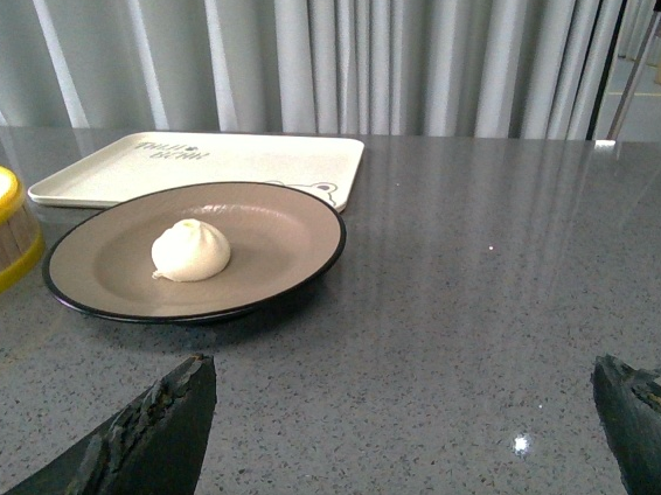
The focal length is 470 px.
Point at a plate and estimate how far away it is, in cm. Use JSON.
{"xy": [284, 234], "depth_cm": 41.9}
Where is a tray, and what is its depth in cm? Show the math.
Position in the image: (144, 164)
Edge pixels: (65, 168), (355, 173)
Size in the image = sqrt((355 - 65)^2 + (173 - 168)^2) = 290 px
Physical size: about 38.3 cm
Depth = focal length * physical size / size in the image = 470 * 38.3 / 290 = 62.1 cm
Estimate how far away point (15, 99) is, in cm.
82.0
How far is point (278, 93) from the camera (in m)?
0.790
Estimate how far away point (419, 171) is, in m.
0.647
